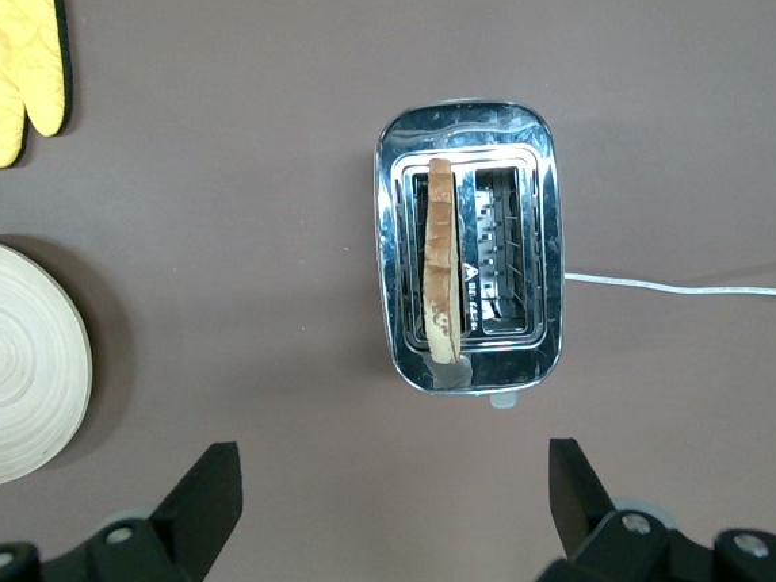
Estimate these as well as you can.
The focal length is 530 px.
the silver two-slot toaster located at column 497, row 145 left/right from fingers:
69 millimeters to the right.
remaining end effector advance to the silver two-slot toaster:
279 millimeters.
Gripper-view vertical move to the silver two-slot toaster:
Up.
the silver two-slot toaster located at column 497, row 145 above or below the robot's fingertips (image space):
Above.
